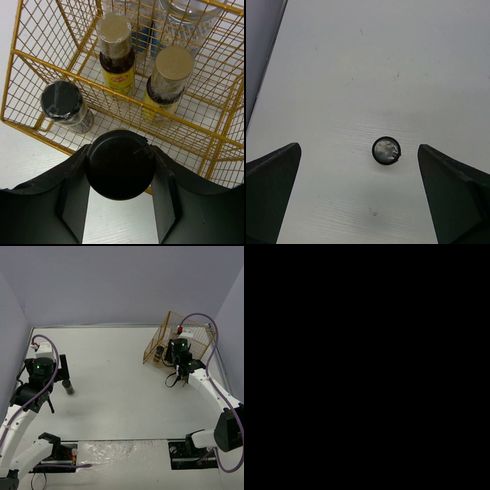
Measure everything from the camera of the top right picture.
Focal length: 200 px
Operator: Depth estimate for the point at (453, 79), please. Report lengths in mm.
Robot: 406 mm
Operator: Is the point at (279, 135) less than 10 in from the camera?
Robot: no
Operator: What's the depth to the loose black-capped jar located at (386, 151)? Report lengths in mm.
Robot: 276 mm
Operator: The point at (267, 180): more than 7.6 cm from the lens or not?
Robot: yes
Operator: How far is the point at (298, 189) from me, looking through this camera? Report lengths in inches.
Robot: 14.6 in
